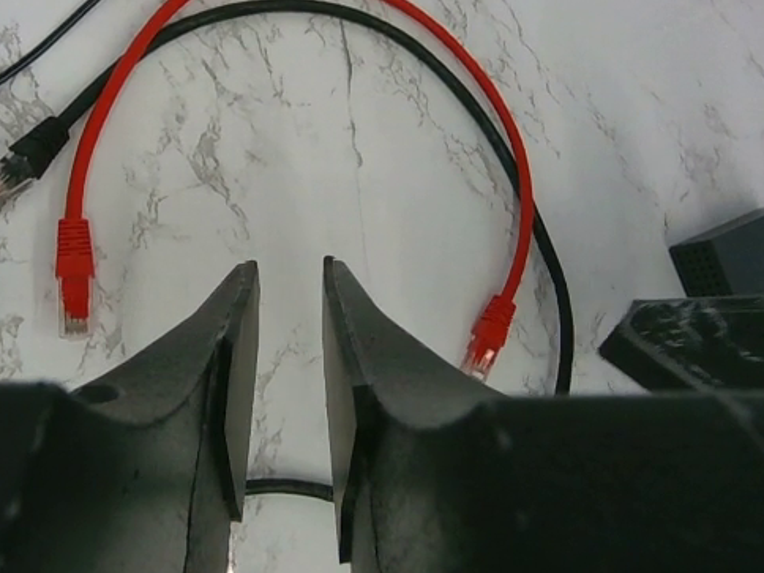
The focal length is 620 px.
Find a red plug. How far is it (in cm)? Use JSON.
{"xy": [73, 269], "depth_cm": 22.0}
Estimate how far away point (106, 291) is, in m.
0.23
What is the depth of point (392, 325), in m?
0.10
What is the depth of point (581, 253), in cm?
33.1
